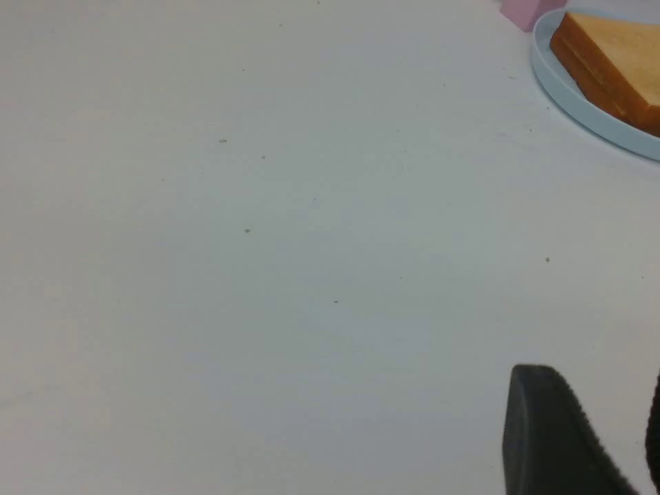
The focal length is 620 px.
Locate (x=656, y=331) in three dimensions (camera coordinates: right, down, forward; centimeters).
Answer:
(15.8, 4.1, 29.3)

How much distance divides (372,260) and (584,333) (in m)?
0.10

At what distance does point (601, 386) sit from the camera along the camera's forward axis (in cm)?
26.5

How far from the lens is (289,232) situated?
294mm

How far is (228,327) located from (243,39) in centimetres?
22.7

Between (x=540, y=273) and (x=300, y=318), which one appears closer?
(x=300, y=318)

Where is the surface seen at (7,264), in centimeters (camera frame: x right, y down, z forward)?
(-12.7, 0.7, 25.4)

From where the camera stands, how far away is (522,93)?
427mm

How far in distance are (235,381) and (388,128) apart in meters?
0.19

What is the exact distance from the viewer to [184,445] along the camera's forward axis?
8.47 inches

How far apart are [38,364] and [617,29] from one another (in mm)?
437

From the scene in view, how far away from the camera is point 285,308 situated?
0.26 m

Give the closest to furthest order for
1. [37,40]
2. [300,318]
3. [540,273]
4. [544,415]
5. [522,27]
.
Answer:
[544,415], [300,318], [540,273], [37,40], [522,27]

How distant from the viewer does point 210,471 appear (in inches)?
8.30

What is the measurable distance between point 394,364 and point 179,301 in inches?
3.59

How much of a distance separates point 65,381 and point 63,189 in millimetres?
100

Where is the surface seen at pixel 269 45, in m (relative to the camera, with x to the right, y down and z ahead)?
(-0.039, -0.131, 0.408)

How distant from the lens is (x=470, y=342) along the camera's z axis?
0.27 m

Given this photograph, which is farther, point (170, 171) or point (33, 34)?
point (33, 34)

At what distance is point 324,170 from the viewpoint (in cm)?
33.1

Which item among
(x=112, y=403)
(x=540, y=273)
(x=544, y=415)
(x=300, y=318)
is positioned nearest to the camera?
(x=544, y=415)

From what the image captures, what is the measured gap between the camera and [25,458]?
20.4 centimetres

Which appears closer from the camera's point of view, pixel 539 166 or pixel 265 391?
pixel 265 391
